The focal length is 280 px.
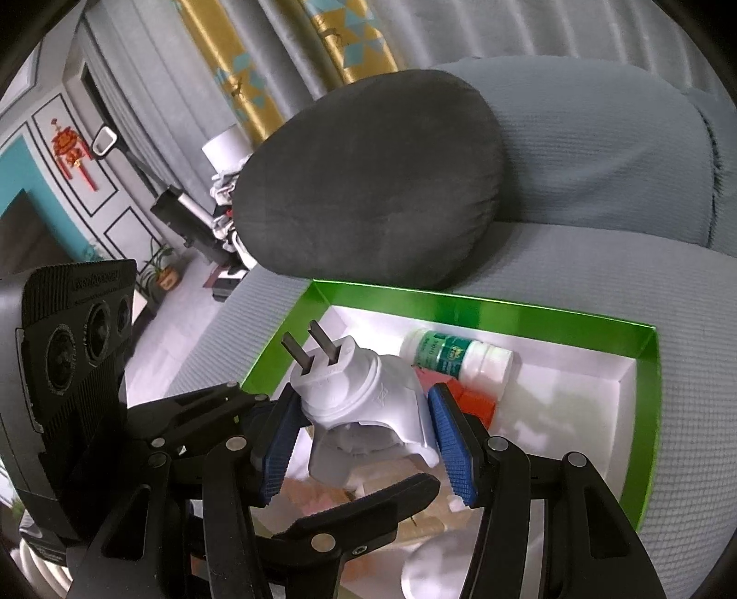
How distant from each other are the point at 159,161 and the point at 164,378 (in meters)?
1.137

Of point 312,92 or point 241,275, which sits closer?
point 312,92

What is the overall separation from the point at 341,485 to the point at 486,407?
0.091 m

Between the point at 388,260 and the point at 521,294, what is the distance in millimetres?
121

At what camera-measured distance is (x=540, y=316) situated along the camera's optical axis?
139 mm

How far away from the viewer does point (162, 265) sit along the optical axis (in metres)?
1.643

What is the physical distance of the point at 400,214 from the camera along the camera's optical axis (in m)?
0.226

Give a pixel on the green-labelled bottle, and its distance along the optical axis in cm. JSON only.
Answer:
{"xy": [456, 355], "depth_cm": 17.1}

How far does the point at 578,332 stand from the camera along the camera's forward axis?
0.427ft

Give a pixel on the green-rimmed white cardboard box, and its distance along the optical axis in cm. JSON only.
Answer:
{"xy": [484, 313], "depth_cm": 16.3}

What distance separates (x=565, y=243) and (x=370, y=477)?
0.278 metres

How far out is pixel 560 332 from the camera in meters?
0.139

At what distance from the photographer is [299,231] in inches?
11.82

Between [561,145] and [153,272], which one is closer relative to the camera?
[561,145]

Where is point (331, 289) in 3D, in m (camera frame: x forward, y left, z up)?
(0.226, 0.028, 0.021)

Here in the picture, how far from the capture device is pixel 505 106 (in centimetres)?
23.7

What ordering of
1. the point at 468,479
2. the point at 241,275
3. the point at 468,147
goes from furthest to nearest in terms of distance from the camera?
the point at 241,275 > the point at 468,147 > the point at 468,479

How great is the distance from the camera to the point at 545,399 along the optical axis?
157 millimetres

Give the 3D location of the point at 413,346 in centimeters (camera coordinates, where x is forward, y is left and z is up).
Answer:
(18.9, -3.1, -2.0)

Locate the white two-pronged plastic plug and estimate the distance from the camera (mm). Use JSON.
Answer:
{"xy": [364, 391], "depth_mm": 98}
